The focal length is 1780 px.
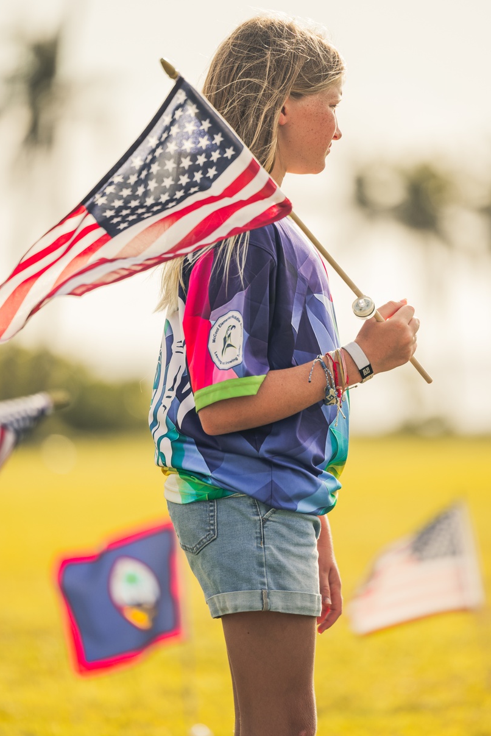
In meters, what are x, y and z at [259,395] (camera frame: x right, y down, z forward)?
(0.02, 0.05, 2.99)

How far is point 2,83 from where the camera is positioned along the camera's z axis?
6079 centimetres

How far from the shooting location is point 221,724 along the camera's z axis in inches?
334

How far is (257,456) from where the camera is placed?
308 centimetres

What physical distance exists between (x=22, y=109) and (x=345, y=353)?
5944cm

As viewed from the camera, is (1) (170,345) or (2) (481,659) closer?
(1) (170,345)

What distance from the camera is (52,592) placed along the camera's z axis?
15.7 m

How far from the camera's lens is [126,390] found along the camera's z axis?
57206 millimetres

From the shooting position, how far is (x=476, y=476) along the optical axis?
33.0 meters

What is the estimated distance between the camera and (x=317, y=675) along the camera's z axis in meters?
10.4

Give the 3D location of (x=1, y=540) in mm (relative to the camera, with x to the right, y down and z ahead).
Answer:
(-2949, 2081, 21493)

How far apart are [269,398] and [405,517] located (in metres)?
20.8

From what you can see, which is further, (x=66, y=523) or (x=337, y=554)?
(x=66, y=523)

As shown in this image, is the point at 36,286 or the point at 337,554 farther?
the point at 337,554

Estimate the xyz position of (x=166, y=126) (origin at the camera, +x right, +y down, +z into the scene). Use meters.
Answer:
(-0.15, -0.47, 3.43)

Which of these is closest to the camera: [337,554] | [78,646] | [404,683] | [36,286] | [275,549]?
[275,549]

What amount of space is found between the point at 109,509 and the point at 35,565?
8329 millimetres

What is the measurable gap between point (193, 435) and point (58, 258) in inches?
24.6

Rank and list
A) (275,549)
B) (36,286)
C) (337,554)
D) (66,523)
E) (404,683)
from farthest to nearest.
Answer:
(66,523) → (337,554) → (404,683) → (36,286) → (275,549)

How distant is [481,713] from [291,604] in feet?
18.6

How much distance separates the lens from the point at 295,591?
10.0ft

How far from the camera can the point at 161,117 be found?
342 centimetres

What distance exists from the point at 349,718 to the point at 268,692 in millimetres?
5693
